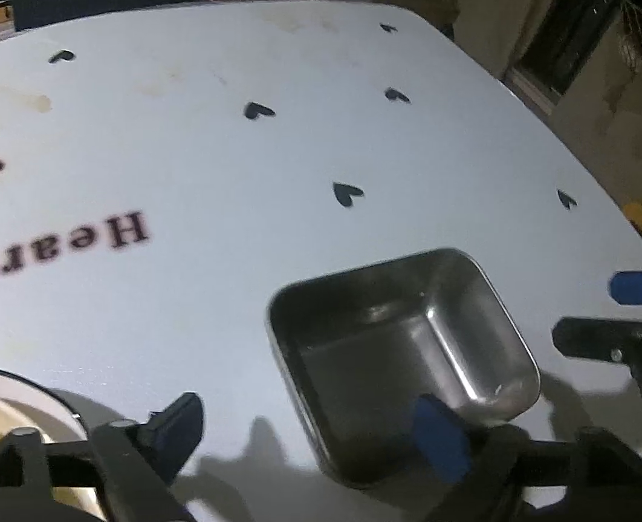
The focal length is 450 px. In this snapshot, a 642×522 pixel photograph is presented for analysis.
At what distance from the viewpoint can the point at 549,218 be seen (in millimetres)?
397

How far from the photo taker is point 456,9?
8.711 feet

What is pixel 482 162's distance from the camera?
42.3cm

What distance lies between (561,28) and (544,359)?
2709 millimetres

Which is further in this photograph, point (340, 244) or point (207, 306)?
point (340, 244)

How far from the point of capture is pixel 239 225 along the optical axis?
30.5 cm

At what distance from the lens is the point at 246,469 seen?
21.1 cm

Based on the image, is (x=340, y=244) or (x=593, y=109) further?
(x=593, y=109)

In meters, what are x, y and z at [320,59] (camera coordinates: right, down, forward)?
(0.000, -0.228, 0.476)

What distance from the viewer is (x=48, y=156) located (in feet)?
1.00

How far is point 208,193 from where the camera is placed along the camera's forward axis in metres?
0.32

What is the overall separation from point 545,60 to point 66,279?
2909 mm

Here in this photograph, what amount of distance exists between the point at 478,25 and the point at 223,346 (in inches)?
119.44

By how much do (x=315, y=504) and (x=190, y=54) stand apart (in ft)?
1.42

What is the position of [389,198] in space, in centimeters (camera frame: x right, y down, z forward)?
(5.4, -5.0, 35.5)

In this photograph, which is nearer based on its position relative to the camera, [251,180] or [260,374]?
[260,374]

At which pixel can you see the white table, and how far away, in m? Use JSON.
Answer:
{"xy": [190, 170], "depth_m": 0.326}

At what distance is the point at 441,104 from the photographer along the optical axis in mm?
476

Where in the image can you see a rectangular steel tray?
(401, 334)
